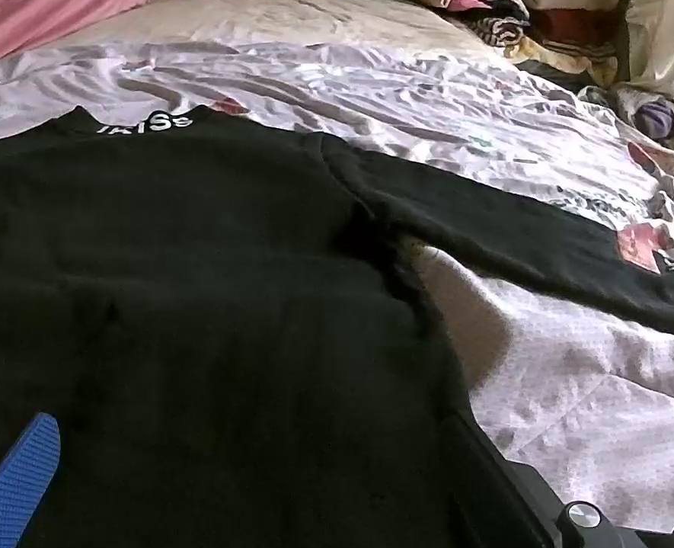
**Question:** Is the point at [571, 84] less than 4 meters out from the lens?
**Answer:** Yes

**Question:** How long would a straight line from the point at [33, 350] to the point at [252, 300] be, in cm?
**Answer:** Around 11.8 centimeters, point to point.

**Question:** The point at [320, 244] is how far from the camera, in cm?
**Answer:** That's 30.3 centimeters.

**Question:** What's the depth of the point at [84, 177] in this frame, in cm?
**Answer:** 32.6 centimeters.

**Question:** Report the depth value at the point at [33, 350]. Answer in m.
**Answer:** 0.196 meters or so.

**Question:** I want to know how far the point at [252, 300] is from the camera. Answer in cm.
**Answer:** The depth is 24.3 centimeters.

